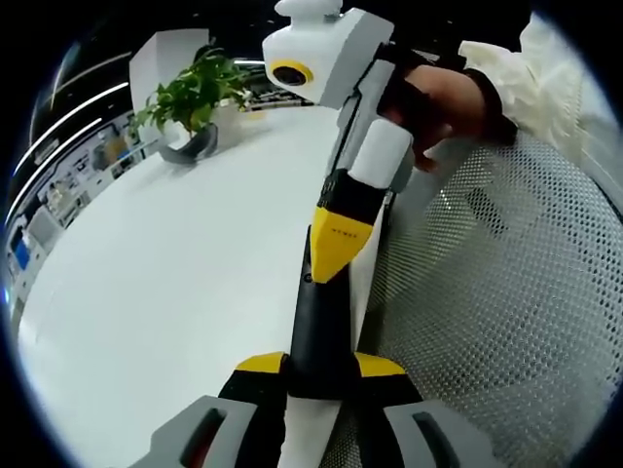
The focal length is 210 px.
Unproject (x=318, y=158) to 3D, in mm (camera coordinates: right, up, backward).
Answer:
(-7, 173, -360)

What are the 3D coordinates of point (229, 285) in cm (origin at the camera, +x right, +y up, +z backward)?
(-8.0, -3.0, -16.3)

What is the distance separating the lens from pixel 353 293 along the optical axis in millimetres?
155

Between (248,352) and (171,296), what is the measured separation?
9.9 centimetres

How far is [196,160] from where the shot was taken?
405mm

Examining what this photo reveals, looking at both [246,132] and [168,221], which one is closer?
[168,221]

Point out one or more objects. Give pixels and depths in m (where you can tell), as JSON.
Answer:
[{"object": "potted plant", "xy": [195, 93]}, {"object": "long black remote", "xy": [317, 327], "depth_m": 0.112}, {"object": "big white table", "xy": [166, 292], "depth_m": 0.154}, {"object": "grey mesh chair", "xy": [505, 322]}]

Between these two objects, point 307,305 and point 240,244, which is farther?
point 240,244

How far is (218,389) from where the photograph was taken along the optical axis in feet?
0.333

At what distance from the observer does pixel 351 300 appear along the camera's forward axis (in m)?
0.151

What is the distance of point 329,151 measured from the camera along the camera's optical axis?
0.390 meters

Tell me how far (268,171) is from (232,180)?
0.211 feet

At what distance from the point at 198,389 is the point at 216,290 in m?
0.087

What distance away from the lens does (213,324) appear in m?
0.136

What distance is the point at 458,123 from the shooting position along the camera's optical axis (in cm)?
9.0

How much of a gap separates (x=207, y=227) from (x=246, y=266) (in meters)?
0.094

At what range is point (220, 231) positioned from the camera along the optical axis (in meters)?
0.215

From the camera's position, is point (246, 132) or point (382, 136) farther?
point (246, 132)
